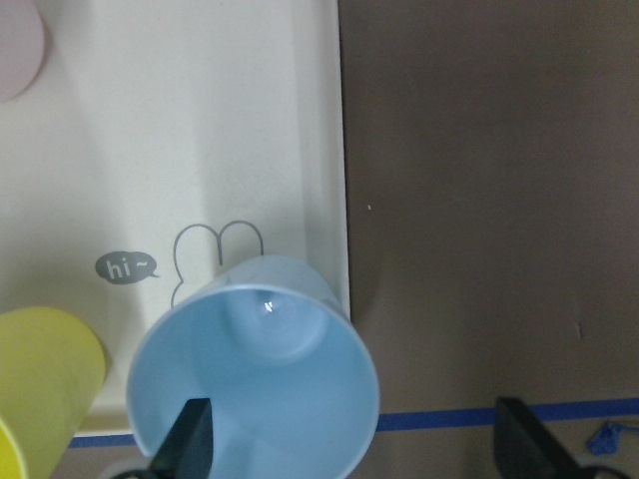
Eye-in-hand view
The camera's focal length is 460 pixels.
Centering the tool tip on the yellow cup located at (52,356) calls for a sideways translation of 4.8 inches to the left.
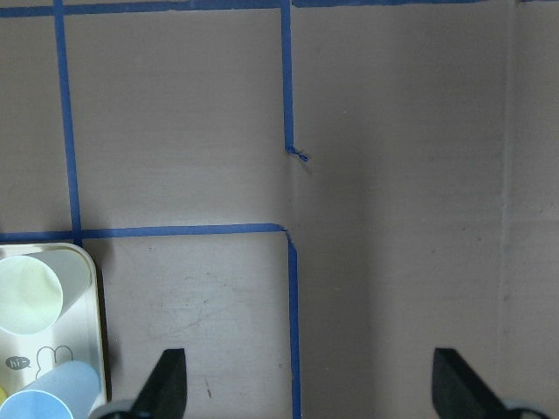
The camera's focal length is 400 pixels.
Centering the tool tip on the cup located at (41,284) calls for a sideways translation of 11.1 inches to the left.
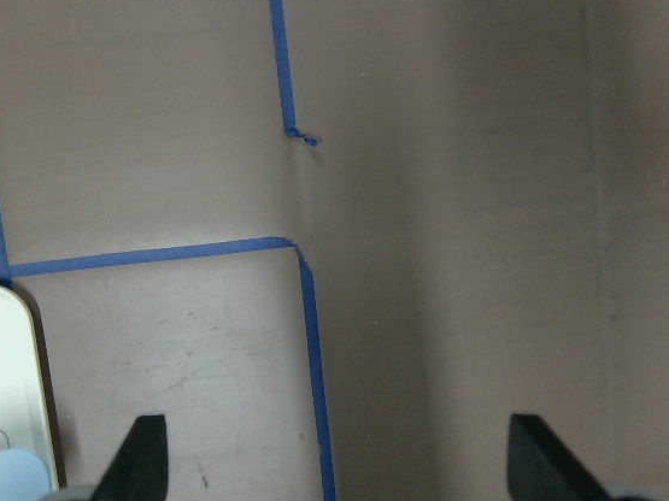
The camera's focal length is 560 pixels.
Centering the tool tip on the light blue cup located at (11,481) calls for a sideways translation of 8.7 inches to the left.
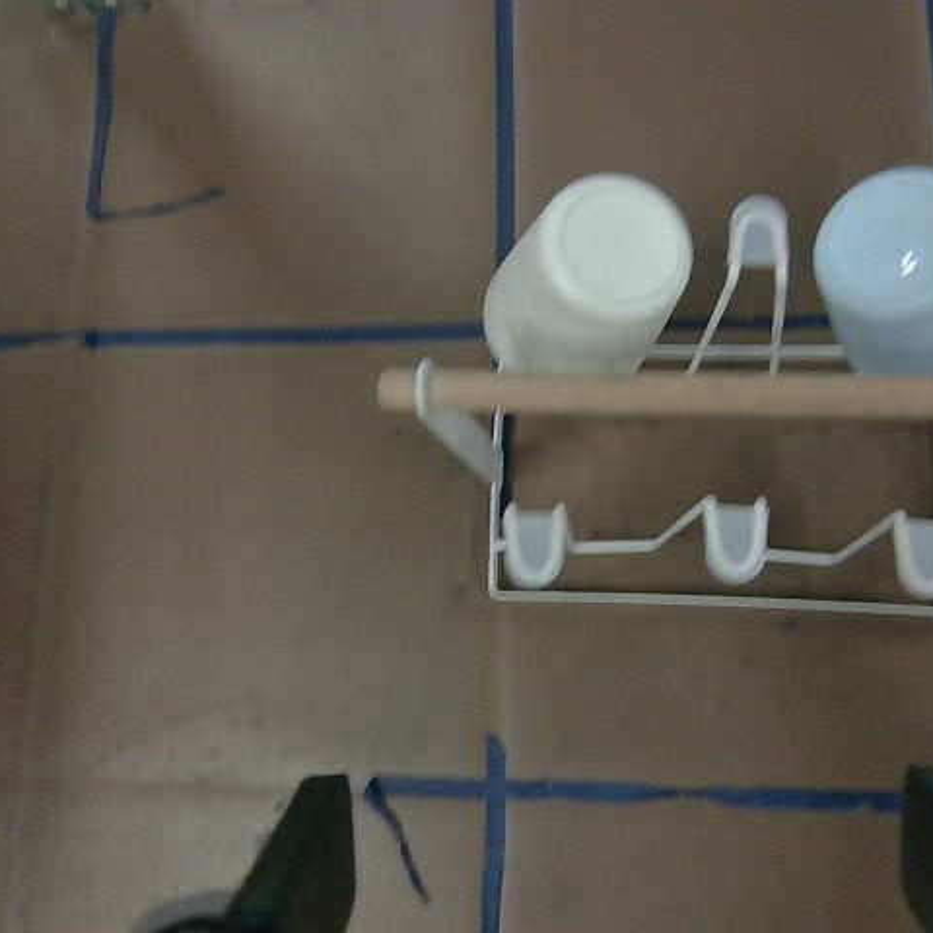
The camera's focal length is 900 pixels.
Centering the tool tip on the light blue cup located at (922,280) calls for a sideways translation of 4.7 inches to the right.
